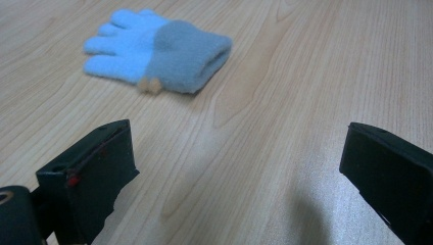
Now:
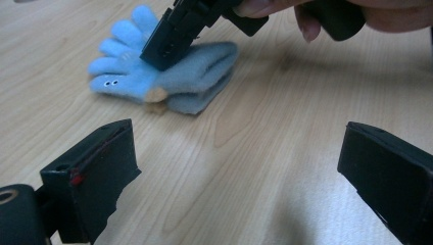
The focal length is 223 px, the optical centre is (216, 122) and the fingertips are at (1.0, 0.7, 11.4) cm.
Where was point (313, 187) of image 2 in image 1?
[318, 167]
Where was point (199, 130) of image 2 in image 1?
[198, 110]
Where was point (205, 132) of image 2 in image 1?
[204, 112]
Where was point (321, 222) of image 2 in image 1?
[327, 202]
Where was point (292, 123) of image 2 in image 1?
[295, 101]
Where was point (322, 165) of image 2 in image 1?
[327, 144]
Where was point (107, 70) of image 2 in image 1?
[100, 58]
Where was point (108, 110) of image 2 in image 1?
[101, 92]
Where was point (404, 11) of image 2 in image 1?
out of view
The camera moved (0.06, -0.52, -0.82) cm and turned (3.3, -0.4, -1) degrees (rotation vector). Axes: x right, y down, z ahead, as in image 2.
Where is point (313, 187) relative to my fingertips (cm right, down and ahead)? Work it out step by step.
Match in image 1: (318, 167)
Lens distortion: small
Corrected for the turn = (318, 167) rotated by (-3.3, 0.4, 1) degrees = (320, 183)
Disparity in x = 320 - 313 = 7 px, too small to triangulate
Estimated depth ≈ 12.7 cm
Right of the camera = (x - centre x) × depth / focal length = (313 - 216) × 12.7 / 223 = 5.5 cm
Down from the camera = (y - centre y) × depth / focal length = (187 - 122) × 12.7 / 223 = 3.7 cm
From the fingertips = (right, down, depth) - fingertips = (5.5, 3.7, 12.7) - (1.0, 0.7, 11.4) = (4.5, 3.0, 1.3) cm
Would closing now pinch that exact spot? no
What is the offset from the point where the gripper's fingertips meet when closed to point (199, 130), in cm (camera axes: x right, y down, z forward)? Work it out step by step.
Match in image 1: (198, 110)
Lens distortion: small
Corrected for the turn = (198, 110) rotated by (-3.3, 0.4, 1) degrees = (200, 123)
Disparity in y = 123 - 130 = -7 px, too small to triangulate
Estimated depth ≈ 15.8 cm
Right of the camera = (x - centre x) × depth / focal length = (199 - 216) × 15.8 / 223 = -1.2 cm
Down from the camera = (y - centre y) × depth / focal length = (130 - 122) × 15.8 / 223 = 0.6 cm
From the fingertips = (right, down, depth) - fingertips = (-1.2, 0.6, 15.8) - (1.0, 0.7, 11.4) = (-2.2, -0.1, 4.4) cm
Would closing now pinch that exact spot? no
